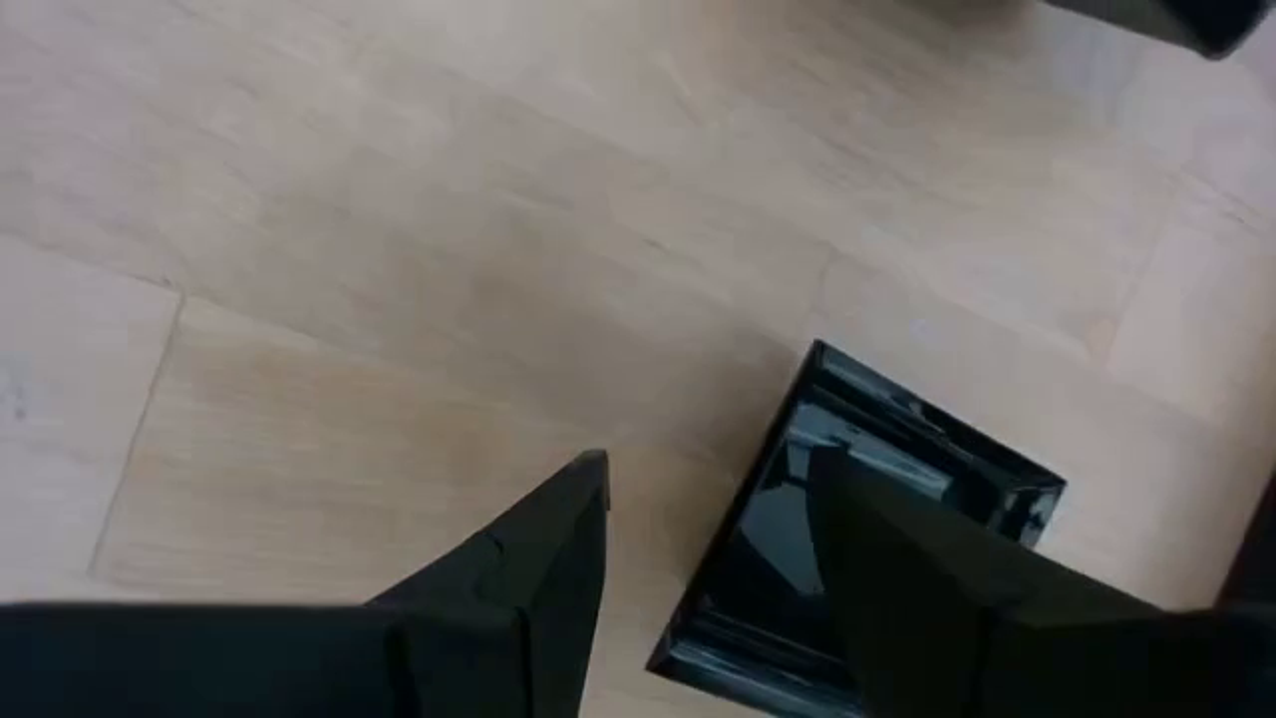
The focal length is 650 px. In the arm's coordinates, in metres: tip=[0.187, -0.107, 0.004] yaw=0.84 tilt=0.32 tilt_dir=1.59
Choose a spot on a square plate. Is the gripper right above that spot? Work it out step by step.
Square plate: at (780, 535)
Going straight down, the gripper lands at: (673, 445)
Offset right in the image ≈ 0.021 m
Offset up in the image ≈ -0.019 m
Image right, in the arm's axes = (cos(yaw), sin(yaw)) = (cos(0.84), sin(0.84)) = (0.667, 0.745)
Image up, in the arm's axes = (-sin(yaw), cos(yaw)) = (-0.745, 0.667)
Move = offset right × image right + offset up × image up = 0.021 × (0.667, 0.745) + (-0.019) × (-0.745, 0.667) = (0.028, 0.003) m
Goal = tip + move = (0.187, -0.107) + (0.028, 0.003) = (0.215, -0.104) m
Length of the move = √(0.028² + 0.003²) = 0.028 m
Lined up (within 0.02 m)? 0.028 ≥ 0.02, so no
